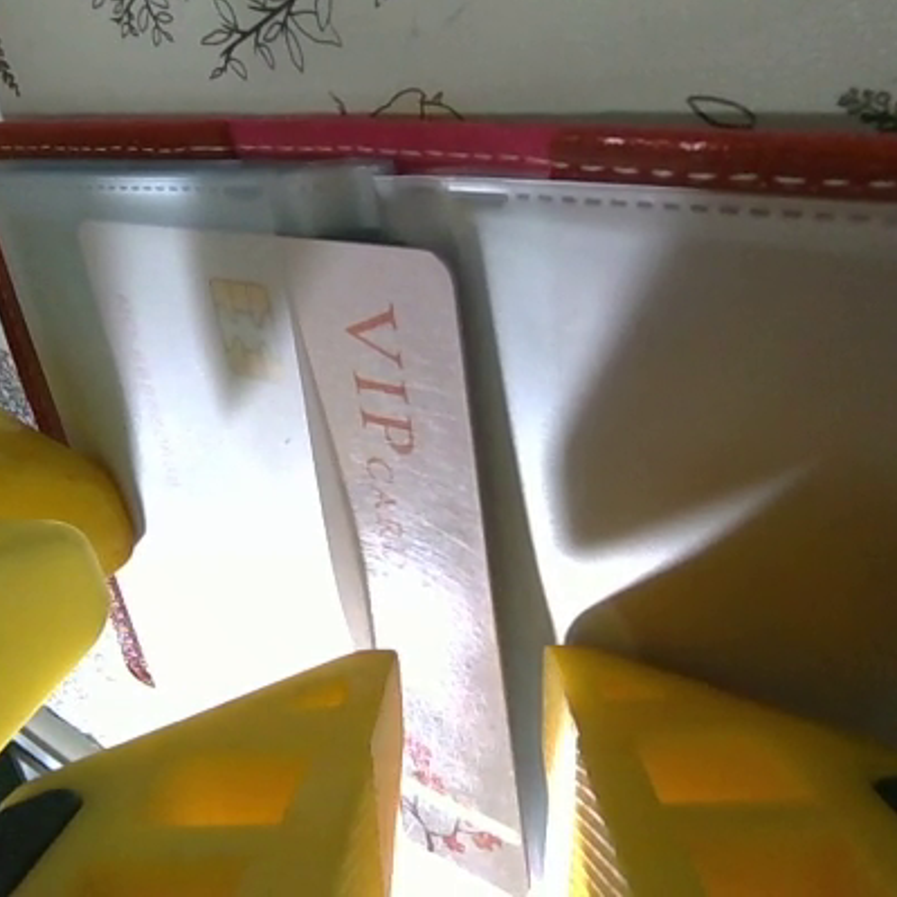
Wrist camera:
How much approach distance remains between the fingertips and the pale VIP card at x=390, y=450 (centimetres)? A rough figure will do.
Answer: I'd say 1 cm.
